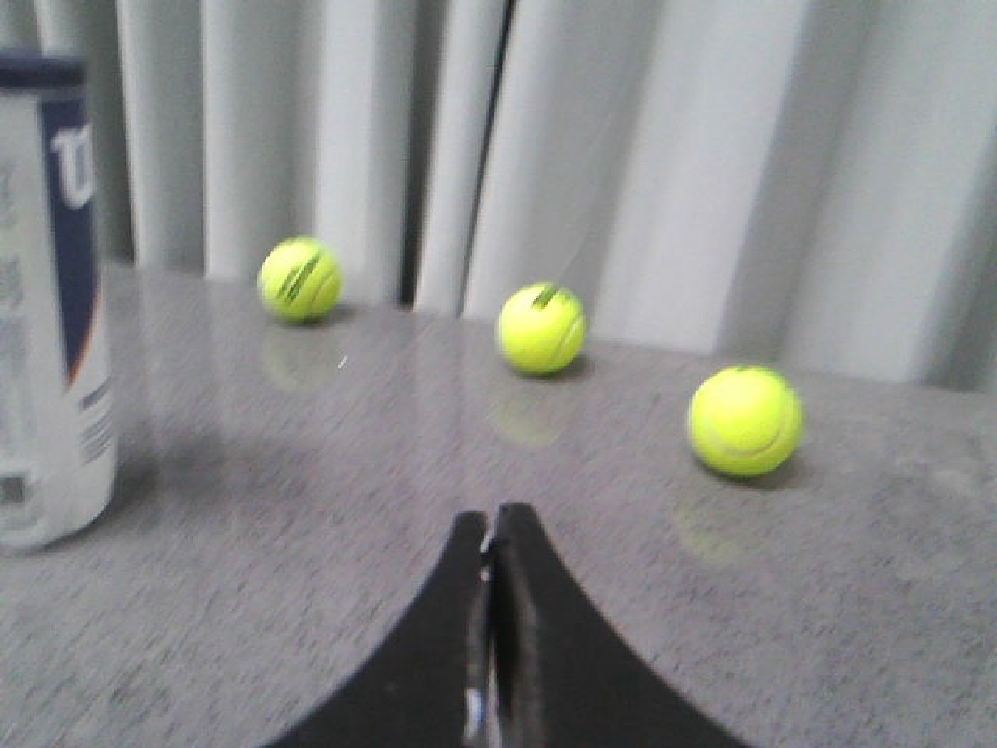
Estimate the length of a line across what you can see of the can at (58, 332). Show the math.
Real size ≈ 21.4 cm
Endpoints: (58, 56), (58, 536)
Size in the image = 536 − 56 = 480 px
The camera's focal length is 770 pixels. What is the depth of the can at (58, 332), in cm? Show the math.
Distance from the camera = focal length × real size / size in the image = 770 × 21.4 / 480 = 34.3 cm
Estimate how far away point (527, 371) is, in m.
0.59
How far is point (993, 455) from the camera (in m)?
0.54
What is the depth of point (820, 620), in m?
0.36
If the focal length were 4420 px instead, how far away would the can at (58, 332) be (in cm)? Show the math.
Distance from the camera = focal length × real size / size in the image = 4420 × 21.4 / 480 = 197.1 cm
